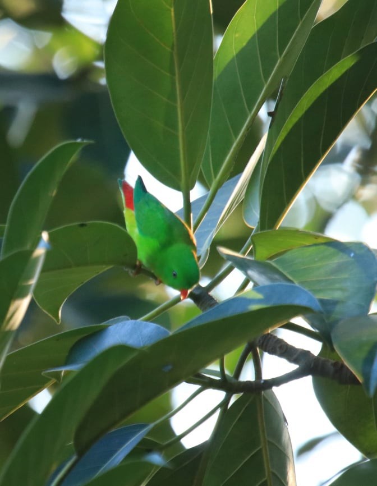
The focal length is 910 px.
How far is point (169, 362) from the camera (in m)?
0.804
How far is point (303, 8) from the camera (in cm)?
104.7
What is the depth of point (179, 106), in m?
1.042
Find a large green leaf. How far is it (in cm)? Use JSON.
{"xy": [191, 353], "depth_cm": 79.8}
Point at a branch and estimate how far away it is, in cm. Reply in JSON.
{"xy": [307, 360], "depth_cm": 91.3}
